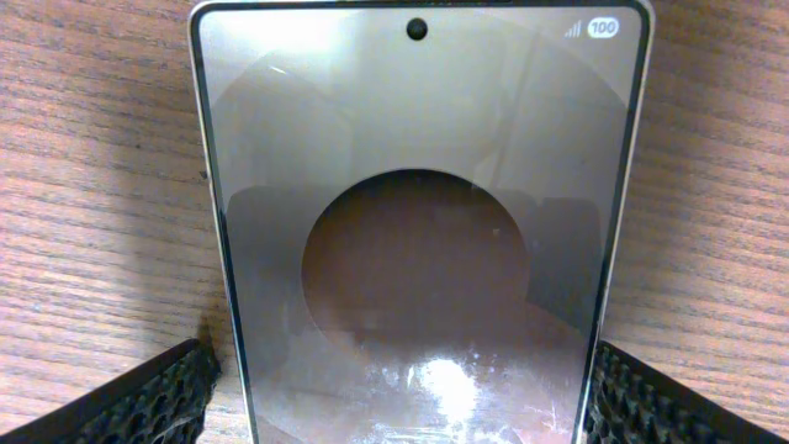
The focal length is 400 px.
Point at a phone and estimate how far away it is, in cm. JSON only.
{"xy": [421, 123], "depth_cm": 7.7}
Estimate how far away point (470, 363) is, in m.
0.093
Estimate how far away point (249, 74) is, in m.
0.074
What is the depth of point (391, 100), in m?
0.075
